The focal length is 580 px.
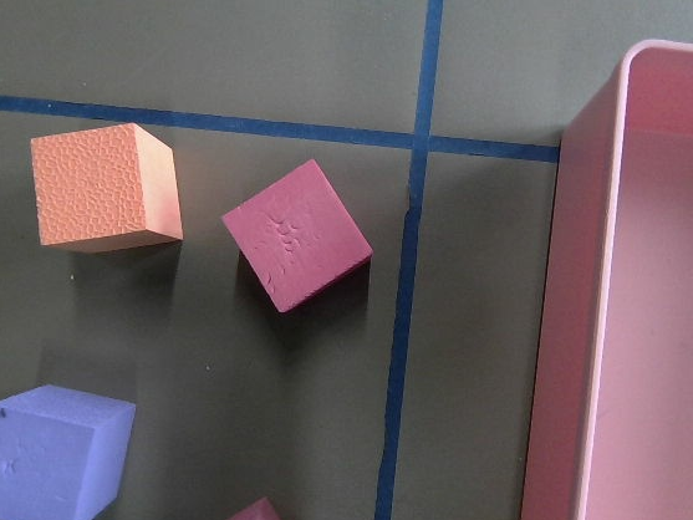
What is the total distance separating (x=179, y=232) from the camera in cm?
36.3

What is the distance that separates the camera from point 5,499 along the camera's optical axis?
305 mm

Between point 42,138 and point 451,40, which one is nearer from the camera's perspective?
point 42,138

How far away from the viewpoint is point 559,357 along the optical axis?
1.030 ft

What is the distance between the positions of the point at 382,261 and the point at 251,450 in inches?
5.67

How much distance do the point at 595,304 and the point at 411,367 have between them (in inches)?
5.10

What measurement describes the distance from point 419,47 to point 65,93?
235mm

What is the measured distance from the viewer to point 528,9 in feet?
1.209

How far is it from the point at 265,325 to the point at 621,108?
9.13 inches

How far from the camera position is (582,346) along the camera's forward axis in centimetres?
27.6

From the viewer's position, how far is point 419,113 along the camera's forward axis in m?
0.368

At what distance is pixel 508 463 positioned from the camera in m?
0.358

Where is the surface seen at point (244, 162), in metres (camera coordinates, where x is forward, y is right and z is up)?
(0.369, -0.066, 0.063)

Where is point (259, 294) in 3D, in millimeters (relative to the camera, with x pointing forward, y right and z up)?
(365, -55, -22)

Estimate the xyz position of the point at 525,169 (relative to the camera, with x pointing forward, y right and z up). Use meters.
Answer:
(0.365, 0.113, 0.057)

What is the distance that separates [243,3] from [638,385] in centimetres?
34.8

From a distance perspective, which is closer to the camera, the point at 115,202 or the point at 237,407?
the point at 115,202

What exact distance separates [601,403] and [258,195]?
242mm

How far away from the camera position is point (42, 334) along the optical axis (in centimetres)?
36.8

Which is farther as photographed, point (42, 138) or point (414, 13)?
point (414, 13)

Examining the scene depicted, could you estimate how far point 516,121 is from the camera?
1.200 feet
